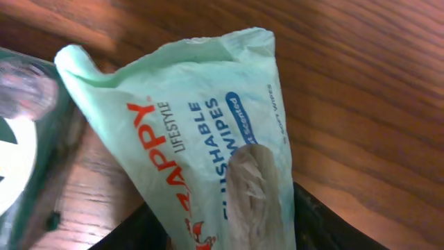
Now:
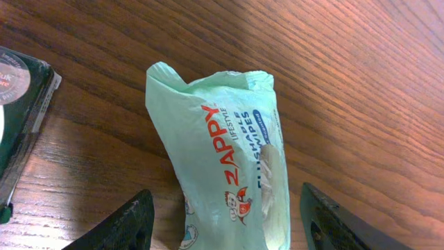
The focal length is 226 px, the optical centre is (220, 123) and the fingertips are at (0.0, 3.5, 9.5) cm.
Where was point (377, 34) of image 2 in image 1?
out of view
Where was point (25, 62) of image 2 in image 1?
[49, 69]
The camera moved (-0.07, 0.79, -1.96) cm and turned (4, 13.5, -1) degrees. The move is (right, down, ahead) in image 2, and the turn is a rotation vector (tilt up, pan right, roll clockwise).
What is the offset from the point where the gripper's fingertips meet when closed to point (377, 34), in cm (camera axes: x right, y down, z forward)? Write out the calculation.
Same point in image 1: out of view, so can't triangulate
Estimated depth: about 19.9 cm
Right of the camera: about 14.0 cm
Down from the camera: about -8.0 cm
From the fingertips = (right, down, depth) - fingertips = (14.0, -8.0, 19.9) - (0.0, 3.5, 9.5) = (14.0, -11.5, 10.4) cm
Between the fingers? no
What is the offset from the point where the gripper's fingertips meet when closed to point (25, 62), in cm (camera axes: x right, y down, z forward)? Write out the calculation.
Same point in image 1: (49, 69)
Lens distortion: small
Without the rotation = (49, 69) rotated by (-4, -13.5, 1) degrees = (-50, 70)
Disparity in x = -50 - 25 = -75 px
Pixels from centre = -50 - 220 = -270 px
Depth = (focal length * move right - pixels from centre * move ahead) / disparity = (226 * (-0.07) - (-270) * (-1.96)) / (-75) = (-15.82 - 529.2) / (-75) = -545.02 / (-75) = 7.3 cm
Right of the camera = (x - centre x) * depth / focal length = (25 - 220) * 7.3 / 226 = -6.3 cm
Down from the camera = (y - centre y) * depth / focal length = (62 - 123) * 7.3 / 226 = -2.0 cm
From the fingertips = (right, down, depth) - fingertips = (-6.3, -2.0, 7.3) - (0.0, 3.5, 9.5) = (-6.3, -5.5, -2.2) cm
Between the fingers? no
